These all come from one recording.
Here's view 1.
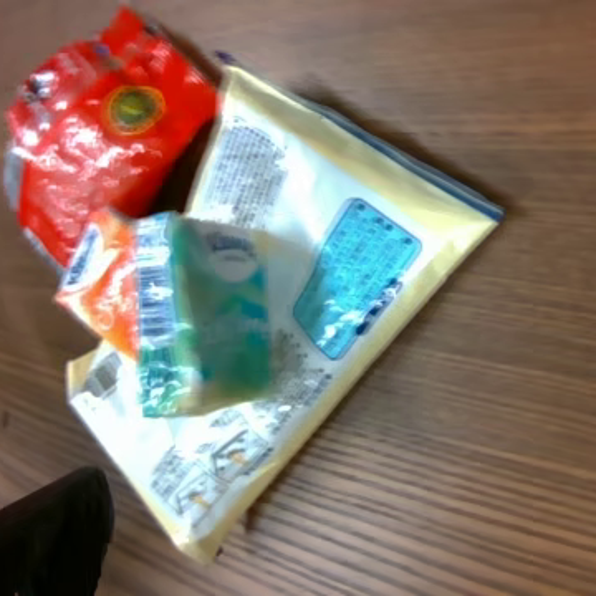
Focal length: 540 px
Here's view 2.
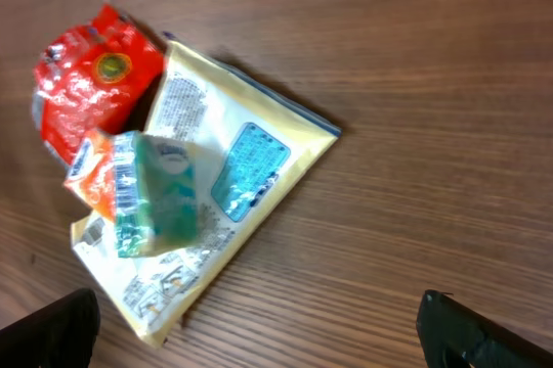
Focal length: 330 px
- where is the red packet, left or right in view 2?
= left
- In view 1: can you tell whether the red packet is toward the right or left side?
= left
